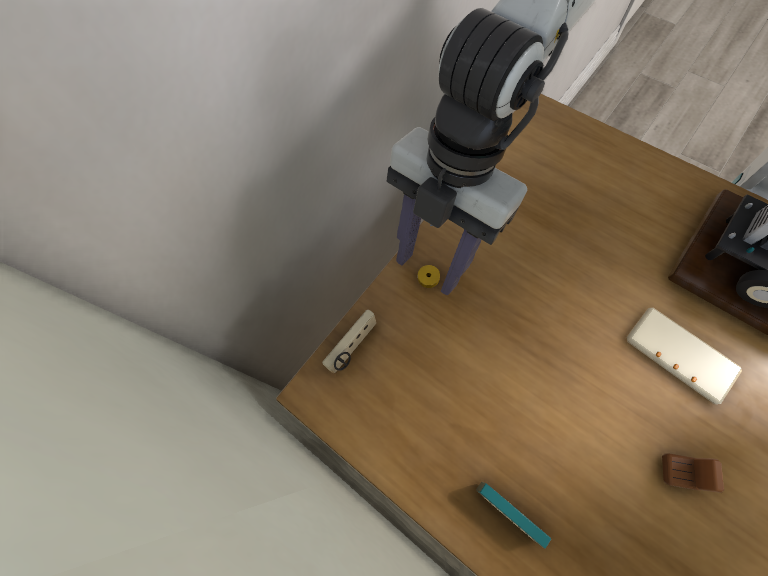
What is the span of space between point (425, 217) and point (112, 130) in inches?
10.32

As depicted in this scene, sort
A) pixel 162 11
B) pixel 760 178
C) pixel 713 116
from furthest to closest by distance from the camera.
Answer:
pixel 713 116 > pixel 760 178 > pixel 162 11

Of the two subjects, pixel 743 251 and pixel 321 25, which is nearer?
pixel 321 25

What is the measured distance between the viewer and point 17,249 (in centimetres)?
29.5

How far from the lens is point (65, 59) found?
0.255 m

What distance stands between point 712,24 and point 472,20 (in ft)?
7.517

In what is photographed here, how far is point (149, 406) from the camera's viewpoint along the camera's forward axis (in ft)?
0.825

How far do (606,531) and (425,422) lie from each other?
0.716 feet

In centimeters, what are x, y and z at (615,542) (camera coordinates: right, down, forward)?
(24.4, 26.8, 43.3)

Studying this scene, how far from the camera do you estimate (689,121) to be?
64.49 inches

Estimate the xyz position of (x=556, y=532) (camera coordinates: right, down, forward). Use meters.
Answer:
(0.185, 0.262, 0.440)

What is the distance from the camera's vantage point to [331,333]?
53.9 cm

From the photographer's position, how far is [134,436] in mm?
202

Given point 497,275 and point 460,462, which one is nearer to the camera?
point 460,462

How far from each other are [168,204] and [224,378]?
24.2 cm

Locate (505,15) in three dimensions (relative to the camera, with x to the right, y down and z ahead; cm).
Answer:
(9.0, -20.1, 30.3)

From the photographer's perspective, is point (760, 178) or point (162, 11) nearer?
point (162, 11)

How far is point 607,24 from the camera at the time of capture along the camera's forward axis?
1.515 metres

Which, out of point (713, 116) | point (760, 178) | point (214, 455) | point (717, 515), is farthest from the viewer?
point (713, 116)

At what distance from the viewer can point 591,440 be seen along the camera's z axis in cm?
47.1

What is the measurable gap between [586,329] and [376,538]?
34.8 cm

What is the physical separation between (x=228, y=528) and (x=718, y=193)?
70.7cm

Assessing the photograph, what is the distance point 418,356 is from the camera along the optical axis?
1.707 feet
